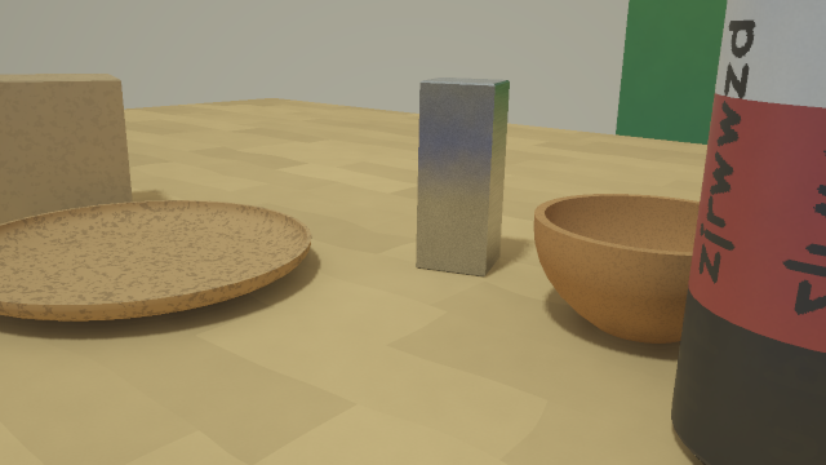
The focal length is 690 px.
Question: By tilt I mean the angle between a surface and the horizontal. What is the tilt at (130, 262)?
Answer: 0°

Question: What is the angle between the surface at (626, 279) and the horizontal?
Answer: 80°

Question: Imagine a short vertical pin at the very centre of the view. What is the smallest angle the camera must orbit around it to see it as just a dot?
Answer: 74°

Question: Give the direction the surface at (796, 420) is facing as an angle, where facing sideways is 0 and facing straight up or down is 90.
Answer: 0°

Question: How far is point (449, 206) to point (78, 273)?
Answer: 6 inches

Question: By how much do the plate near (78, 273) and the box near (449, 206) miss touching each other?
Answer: 2 inches

